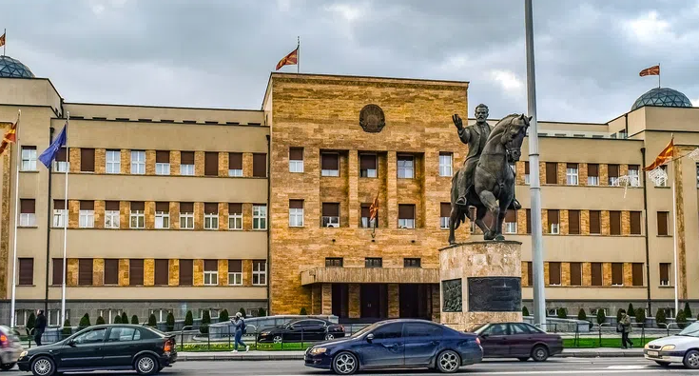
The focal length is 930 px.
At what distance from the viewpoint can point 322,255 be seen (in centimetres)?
5706

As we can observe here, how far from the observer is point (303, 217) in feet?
188

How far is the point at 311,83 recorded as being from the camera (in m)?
57.4

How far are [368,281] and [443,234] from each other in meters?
7.16

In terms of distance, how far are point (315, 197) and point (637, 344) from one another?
2544cm

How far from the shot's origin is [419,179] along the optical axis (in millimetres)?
59413

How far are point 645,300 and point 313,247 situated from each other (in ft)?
74.7

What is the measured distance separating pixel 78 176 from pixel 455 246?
3259 cm

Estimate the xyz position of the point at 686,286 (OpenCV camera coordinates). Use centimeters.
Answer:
(2221, 645, 6250)

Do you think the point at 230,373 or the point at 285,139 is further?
the point at 285,139

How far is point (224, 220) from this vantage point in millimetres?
57792

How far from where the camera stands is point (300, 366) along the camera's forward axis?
2674 cm

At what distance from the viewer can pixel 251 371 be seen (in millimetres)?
24923

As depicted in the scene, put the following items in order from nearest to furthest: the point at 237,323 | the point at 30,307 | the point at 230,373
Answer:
the point at 230,373 < the point at 237,323 < the point at 30,307

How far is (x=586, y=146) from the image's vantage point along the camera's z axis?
6333 centimetres

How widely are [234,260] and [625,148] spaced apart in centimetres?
2748

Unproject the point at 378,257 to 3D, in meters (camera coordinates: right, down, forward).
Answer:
(1.80, 4.26, 57.46)

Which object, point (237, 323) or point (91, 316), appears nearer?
point (237, 323)

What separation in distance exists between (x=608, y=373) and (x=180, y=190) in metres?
38.3

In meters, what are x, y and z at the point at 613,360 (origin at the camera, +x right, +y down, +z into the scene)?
(8.20, 5.34, 29.38)

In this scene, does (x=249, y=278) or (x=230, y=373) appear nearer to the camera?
(x=230, y=373)

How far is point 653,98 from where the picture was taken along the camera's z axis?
70.1 meters

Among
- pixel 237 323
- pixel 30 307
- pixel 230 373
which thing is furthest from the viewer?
pixel 30 307
